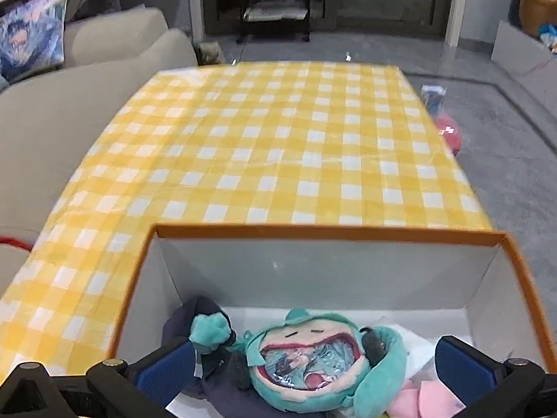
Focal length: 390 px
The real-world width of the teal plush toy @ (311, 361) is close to 11.8 centimetres.
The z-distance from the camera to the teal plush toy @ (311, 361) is 28.0 centimetres.
